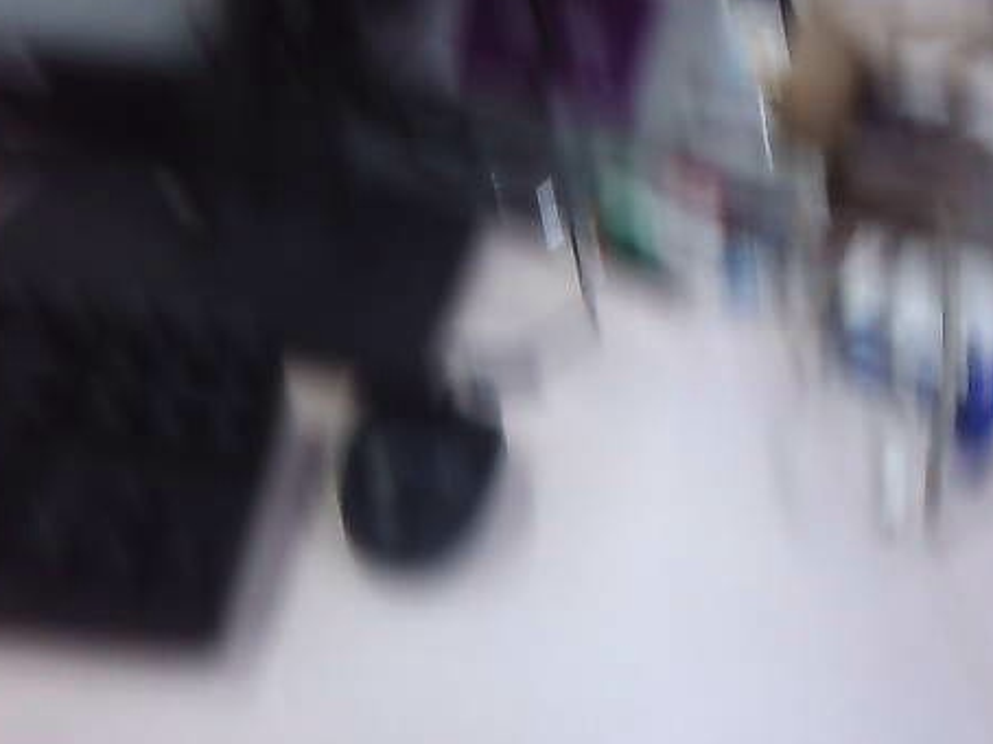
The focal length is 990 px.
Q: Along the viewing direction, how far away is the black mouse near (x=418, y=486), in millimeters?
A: Its depth is about 355 mm.
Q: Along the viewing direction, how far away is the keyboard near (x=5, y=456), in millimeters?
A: Its depth is about 315 mm.
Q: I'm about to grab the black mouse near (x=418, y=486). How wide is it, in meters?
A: The black mouse near (x=418, y=486): about 0.057 m.
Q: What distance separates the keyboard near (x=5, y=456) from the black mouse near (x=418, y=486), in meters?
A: Just about 0.133 m.
